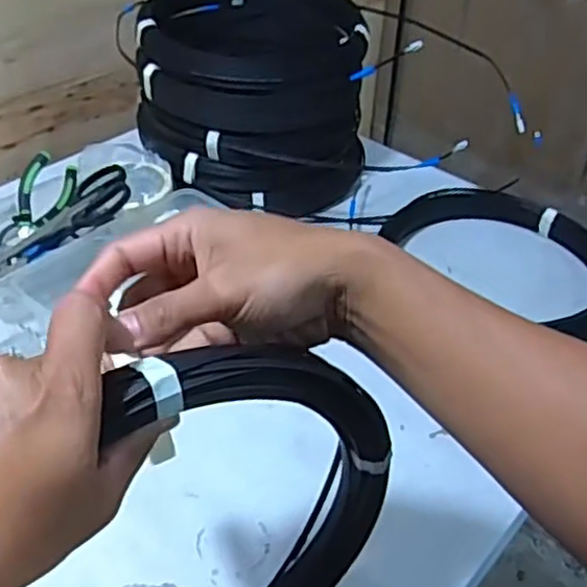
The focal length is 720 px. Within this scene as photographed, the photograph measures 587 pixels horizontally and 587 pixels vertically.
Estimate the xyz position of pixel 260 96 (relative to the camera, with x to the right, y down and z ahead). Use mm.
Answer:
(-37, -224, 852)

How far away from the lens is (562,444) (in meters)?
0.31

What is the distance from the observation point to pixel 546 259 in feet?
2.88

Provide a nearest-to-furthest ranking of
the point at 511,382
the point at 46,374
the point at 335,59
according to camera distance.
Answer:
the point at 46,374 < the point at 511,382 < the point at 335,59

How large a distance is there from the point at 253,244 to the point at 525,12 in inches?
49.75

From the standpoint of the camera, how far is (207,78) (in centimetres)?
84.1

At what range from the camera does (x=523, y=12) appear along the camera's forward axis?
141.7 cm

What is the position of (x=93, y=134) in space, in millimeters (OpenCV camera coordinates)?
(-320, -253, 1195)

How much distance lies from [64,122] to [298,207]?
1.523 feet

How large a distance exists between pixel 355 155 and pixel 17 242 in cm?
44.1

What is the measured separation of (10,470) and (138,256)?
0.14 meters

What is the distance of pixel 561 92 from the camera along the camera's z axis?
143.3 cm

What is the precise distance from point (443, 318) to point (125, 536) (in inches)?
14.33

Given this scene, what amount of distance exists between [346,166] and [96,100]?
46.3cm

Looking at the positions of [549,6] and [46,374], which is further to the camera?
[549,6]

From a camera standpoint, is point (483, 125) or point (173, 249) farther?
point (483, 125)

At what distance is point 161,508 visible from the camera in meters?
0.60

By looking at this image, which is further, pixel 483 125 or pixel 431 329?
pixel 483 125

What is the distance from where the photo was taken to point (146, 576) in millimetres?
549

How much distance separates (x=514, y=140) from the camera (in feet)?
5.11

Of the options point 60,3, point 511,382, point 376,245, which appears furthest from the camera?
point 60,3

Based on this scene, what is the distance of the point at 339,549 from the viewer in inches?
18.36

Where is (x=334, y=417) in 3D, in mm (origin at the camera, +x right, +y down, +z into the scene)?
(23, 70, 400)
